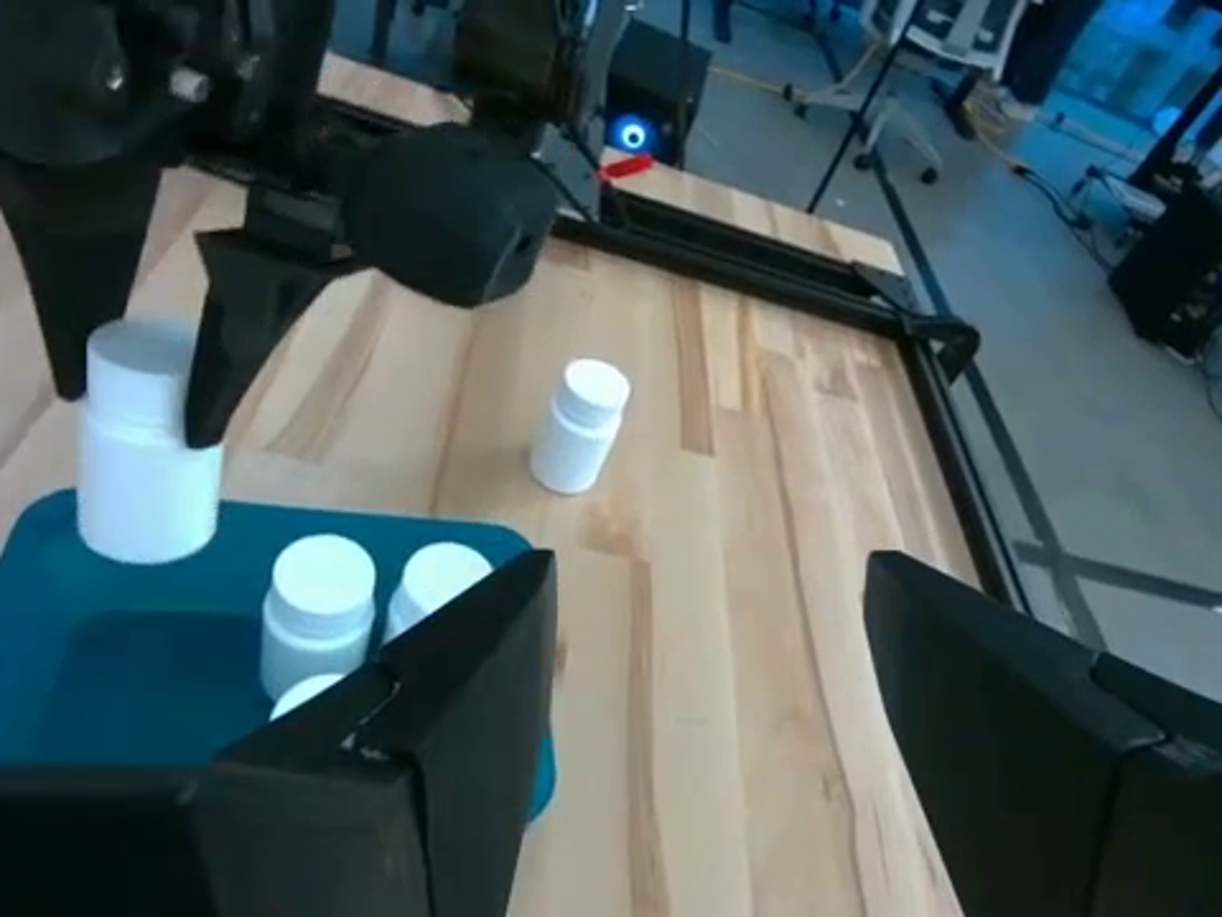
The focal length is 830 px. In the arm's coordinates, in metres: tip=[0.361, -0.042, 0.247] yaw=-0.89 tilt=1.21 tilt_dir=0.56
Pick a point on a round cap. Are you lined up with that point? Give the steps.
Round cap: at (138, 347)
Going straight down, the gripper lands: below the picture
Offset right in the picture: about -0.136 m
Offset up in the picture: about 0.127 m
Picture right, in the arm's axes = (cos(yaw), sin(yaw)) = (cos(-0.89), sin(-0.89)) = (0.629, -0.777)
Picture up, in the arm's axes = (-sin(yaw), cos(yaw)) = (0.777, 0.629)
Move = offset right * picture right + offset up * picture up = -0.136 * (0.629, -0.777) + 0.127 * (0.777, 0.629) = (0.013, 0.186) m
Target = tip + move = (0.361, -0.042) + (0.013, 0.186) = (0.374, 0.144) m
Distance to move = sqrt(0.013^2 + 0.186^2) = 0.186 m
Lined up (within 0.02 m)? 0.186 >= 0.02, so no
